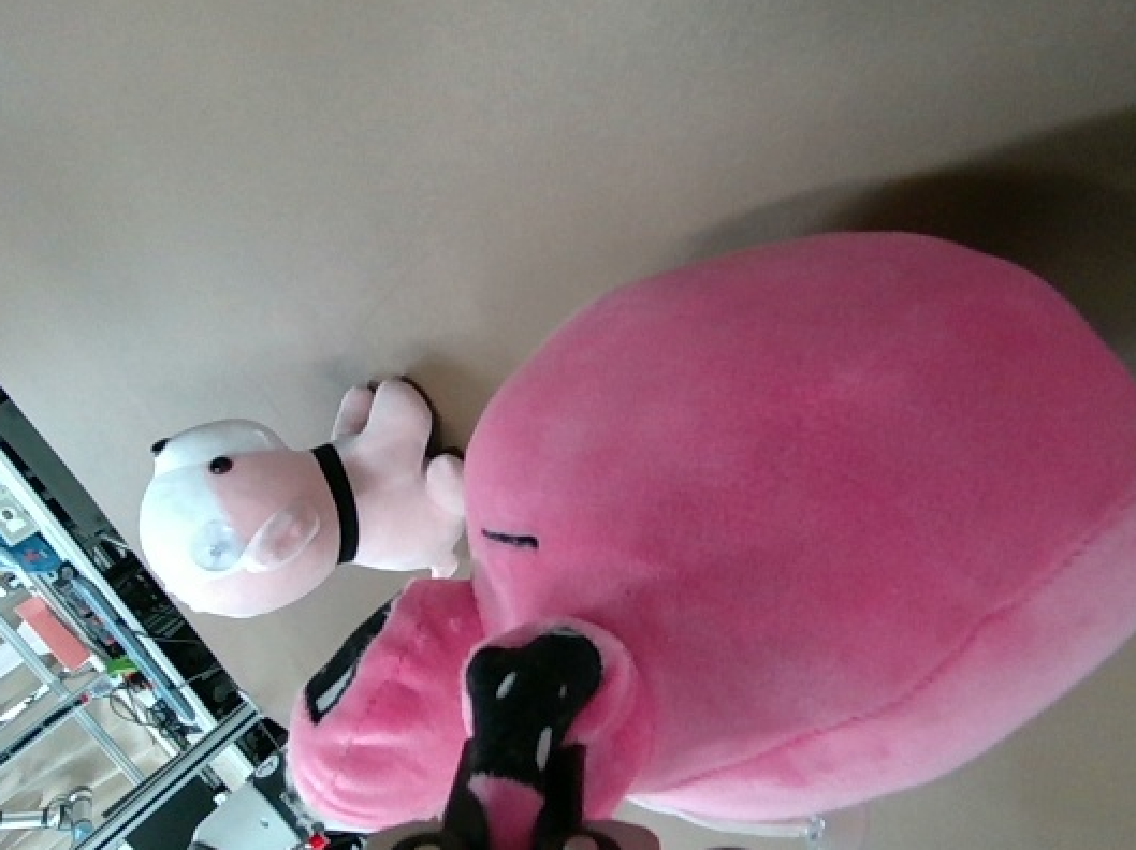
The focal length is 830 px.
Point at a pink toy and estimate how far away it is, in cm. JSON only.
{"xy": [838, 488], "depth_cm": 16.9}
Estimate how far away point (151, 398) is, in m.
0.908
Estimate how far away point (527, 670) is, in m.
0.147
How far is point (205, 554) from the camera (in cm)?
42.9
